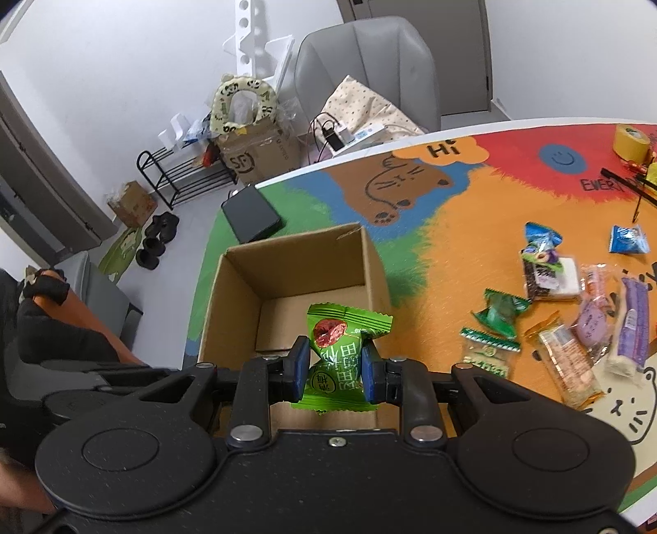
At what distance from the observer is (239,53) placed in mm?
1346

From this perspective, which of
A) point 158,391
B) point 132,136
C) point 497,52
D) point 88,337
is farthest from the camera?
point 132,136

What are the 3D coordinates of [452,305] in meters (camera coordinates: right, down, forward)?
(0.128, 0.037, 0.324)

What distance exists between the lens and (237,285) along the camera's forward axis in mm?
335

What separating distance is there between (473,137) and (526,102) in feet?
4.322

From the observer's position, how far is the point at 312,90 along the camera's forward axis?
905 mm

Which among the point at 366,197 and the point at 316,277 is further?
the point at 366,197

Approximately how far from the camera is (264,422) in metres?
0.061

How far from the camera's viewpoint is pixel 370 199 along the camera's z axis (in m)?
0.458

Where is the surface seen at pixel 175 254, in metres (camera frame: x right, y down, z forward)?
(-1.033, -0.115, 1.773)

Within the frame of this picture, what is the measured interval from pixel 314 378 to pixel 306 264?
0.208m

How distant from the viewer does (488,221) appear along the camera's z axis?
0.373 meters

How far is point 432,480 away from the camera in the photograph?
0.142 feet

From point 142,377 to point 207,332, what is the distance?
97 millimetres

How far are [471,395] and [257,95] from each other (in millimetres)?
1706

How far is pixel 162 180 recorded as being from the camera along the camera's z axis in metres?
2.093

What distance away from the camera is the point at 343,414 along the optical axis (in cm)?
27.8

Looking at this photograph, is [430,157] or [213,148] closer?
[430,157]

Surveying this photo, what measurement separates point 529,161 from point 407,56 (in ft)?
2.128

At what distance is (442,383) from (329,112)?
3.340 feet

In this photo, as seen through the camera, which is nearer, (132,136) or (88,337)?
(88,337)

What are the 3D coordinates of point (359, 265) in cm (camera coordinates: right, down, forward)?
(2.5, -0.8, 33.4)

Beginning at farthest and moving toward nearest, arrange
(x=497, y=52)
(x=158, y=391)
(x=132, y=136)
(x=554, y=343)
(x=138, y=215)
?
(x=138, y=215)
(x=132, y=136)
(x=497, y=52)
(x=554, y=343)
(x=158, y=391)
